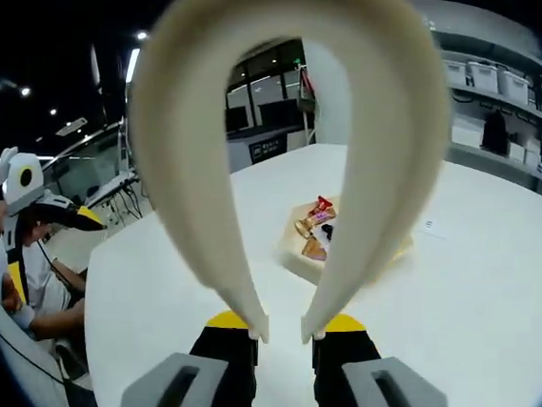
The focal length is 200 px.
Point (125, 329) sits 199 millimetres from the camera.
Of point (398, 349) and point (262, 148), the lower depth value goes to point (398, 349).
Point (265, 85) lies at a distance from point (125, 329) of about 4243 millimetres.
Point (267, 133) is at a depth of 2316 millimetres.
